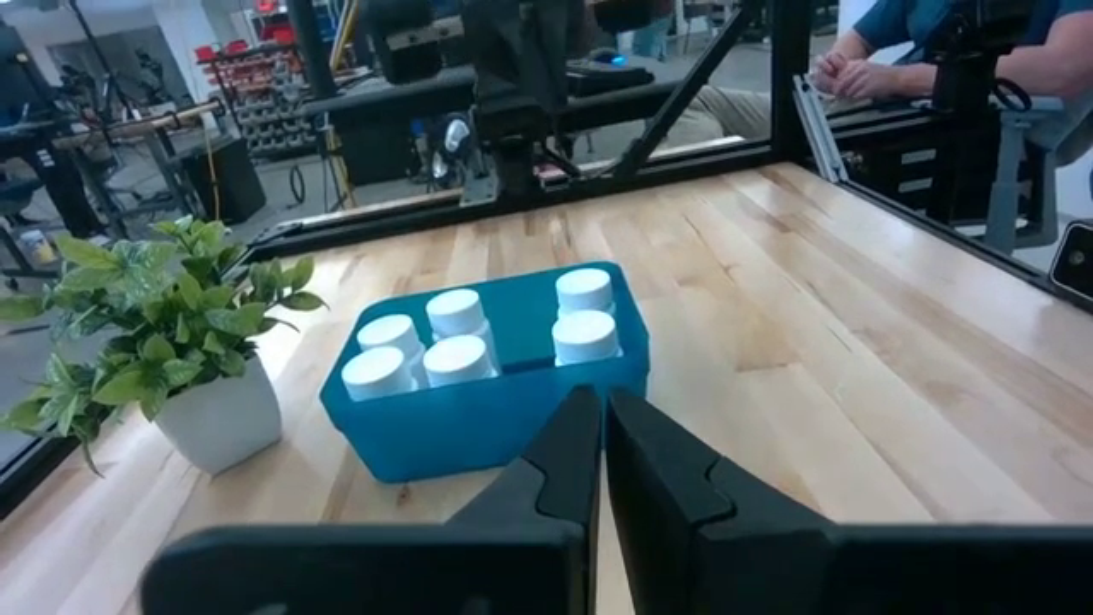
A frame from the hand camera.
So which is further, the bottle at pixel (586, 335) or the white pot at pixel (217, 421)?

The white pot is further.

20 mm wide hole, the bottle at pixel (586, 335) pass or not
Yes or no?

no

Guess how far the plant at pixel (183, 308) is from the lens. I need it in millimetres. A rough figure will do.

Approximately 308 mm.

